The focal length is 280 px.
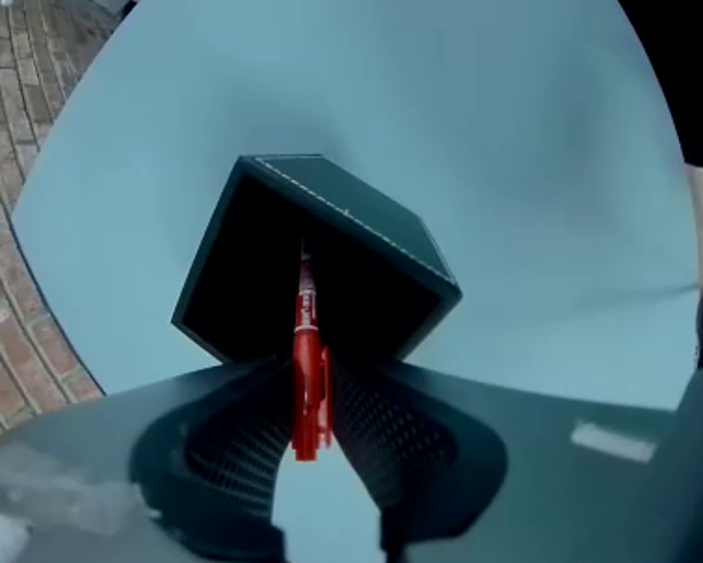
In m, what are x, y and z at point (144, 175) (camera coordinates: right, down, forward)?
(-0.172, -0.082, 0.184)

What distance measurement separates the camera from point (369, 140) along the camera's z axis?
15.4 centimetres

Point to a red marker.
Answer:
(309, 361)

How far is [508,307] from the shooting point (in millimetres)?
185

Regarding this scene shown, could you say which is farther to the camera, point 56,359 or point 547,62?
point 56,359

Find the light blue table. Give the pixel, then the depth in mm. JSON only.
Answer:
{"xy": [445, 8], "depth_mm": 114}

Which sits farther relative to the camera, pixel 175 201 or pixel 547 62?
pixel 175 201

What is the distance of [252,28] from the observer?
5.05 inches

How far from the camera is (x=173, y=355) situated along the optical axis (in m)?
0.262

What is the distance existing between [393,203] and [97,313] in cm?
36.3

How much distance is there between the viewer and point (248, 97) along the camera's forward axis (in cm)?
15.0

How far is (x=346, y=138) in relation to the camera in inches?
6.10

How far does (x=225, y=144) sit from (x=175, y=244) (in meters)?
0.098

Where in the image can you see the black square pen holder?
[369,257]

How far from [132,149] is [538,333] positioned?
347 mm

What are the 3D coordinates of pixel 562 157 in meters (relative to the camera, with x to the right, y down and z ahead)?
(0.129, -0.066, 0.142)

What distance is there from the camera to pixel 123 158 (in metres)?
0.180

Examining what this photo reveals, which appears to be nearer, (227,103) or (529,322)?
(227,103)

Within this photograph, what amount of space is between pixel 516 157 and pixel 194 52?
229mm

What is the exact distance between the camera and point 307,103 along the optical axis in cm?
14.8
